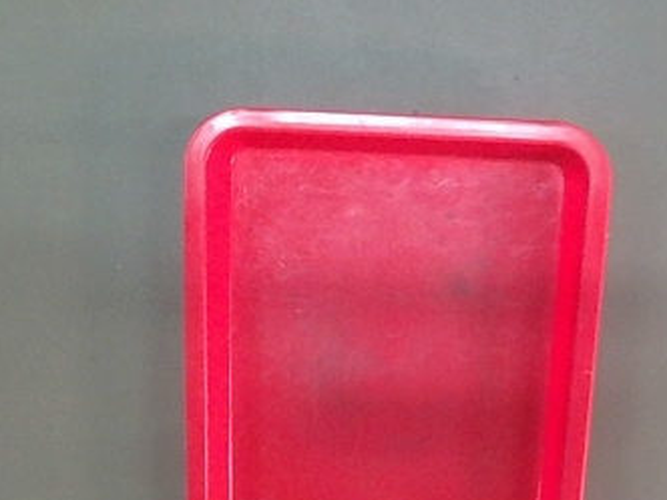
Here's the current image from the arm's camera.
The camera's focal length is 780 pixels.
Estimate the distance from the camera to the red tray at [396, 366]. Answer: approx. 20.7 inches
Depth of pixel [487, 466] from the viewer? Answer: approx. 20.7 inches
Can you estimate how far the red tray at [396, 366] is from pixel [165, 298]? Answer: approx. 6.4 inches
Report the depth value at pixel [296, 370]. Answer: approx. 21.0 inches
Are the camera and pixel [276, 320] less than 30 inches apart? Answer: yes
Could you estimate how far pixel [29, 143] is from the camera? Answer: approx. 21.0 inches
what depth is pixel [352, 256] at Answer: approx. 20.5 inches
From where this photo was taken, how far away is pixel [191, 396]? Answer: approx. 20.4 inches
